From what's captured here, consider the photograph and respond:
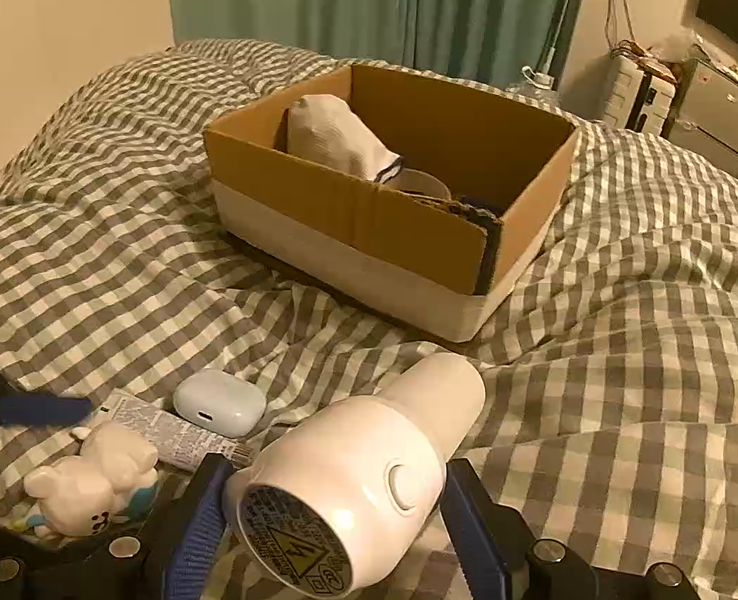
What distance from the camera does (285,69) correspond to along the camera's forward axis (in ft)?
2.056

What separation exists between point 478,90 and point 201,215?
259mm

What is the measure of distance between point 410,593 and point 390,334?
0.182 metres

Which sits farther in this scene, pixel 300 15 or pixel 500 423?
pixel 300 15

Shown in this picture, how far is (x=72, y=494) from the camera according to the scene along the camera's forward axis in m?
0.151

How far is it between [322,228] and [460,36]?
2.362m

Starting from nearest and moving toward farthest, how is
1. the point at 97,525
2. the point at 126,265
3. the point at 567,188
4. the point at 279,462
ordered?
1. the point at 279,462
2. the point at 97,525
3. the point at 126,265
4. the point at 567,188

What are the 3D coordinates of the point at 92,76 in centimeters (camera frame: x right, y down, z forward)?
(-53.6, -47.3, 65.6)

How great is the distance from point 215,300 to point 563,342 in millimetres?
225

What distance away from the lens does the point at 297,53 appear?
27.06 inches

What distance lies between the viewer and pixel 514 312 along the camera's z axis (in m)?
0.288

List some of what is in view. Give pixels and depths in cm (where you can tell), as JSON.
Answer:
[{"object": "cardboard box", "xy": [387, 232], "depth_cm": 24.2}, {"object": "small grey fridge", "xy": [716, 105]}, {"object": "white hair dryer", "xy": [359, 477], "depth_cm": 8.3}, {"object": "bed", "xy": [653, 406], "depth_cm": 16.2}]

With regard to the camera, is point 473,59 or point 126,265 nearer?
point 126,265

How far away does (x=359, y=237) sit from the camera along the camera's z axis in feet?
0.838

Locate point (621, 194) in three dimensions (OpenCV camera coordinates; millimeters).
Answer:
(254, -113, 375)

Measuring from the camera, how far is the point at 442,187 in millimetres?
372

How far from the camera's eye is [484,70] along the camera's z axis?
2134 millimetres

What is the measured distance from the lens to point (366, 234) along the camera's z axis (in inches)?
9.91
